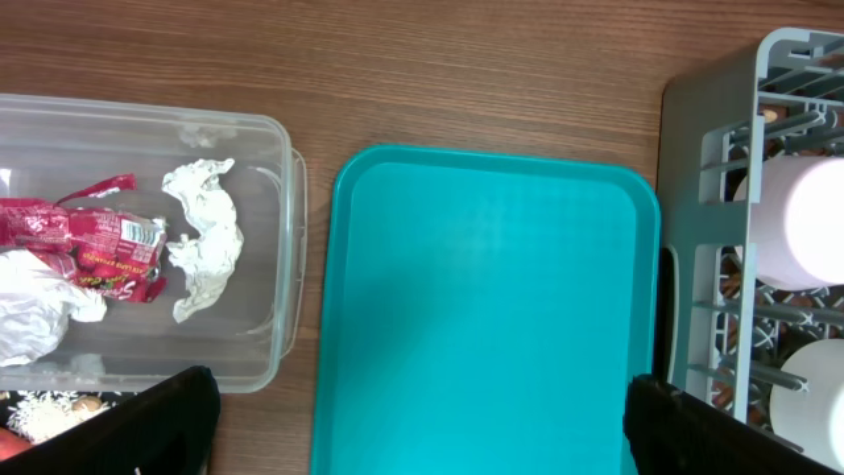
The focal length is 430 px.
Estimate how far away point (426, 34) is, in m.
0.40
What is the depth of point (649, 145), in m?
0.42
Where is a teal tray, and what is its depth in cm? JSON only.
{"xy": [491, 271], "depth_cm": 40.1}
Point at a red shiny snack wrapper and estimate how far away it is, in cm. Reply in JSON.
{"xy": [98, 244], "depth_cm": 34.8}
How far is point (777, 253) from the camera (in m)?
0.34
